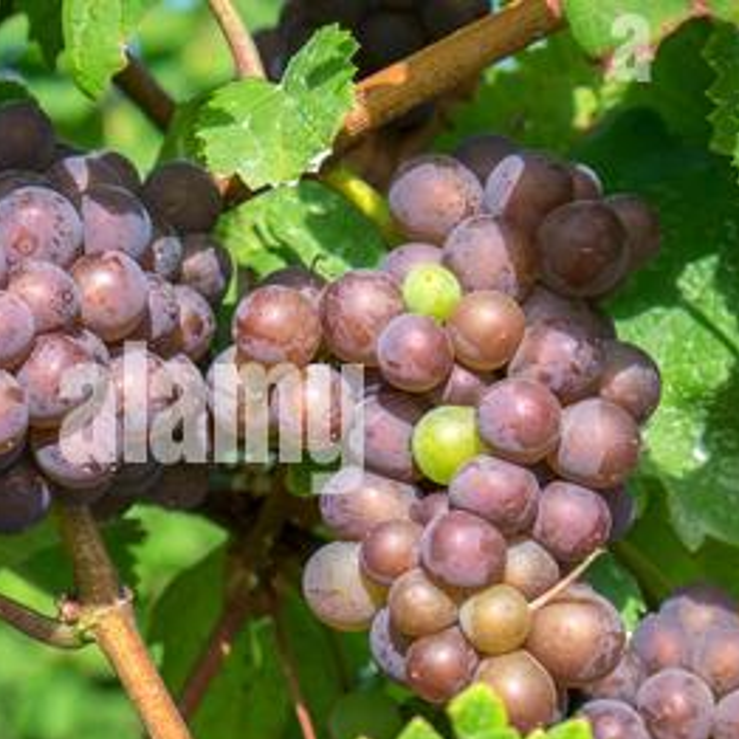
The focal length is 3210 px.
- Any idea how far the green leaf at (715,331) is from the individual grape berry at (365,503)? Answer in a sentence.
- A string stretched from the green leaf at (715,331) to the individual grape berry at (365,503) would measure 8.4 centimeters.
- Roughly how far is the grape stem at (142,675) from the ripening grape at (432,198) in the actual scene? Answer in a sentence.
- From the grape stem at (142,675) to the ripening grape at (432,198) it is 9.0 centimeters.
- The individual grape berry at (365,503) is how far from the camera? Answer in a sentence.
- The individual grape berry at (365,503) is at a depth of 50.2 centimeters.
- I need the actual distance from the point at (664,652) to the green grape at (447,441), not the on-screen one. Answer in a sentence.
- The distance separating the point at (664,652) and the green grape at (447,441) is roughly 5.1 centimeters.
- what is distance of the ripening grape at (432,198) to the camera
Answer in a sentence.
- Looking through the camera, the ripening grape at (432,198) is about 51.4 centimeters away.
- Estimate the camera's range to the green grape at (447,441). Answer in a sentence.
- From the viewpoint of this photo, the green grape at (447,441) is 49.5 centimeters away.
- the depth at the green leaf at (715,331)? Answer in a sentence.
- Looking through the camera, the green leaf at (715,331) is about 55.1 centimeters away.
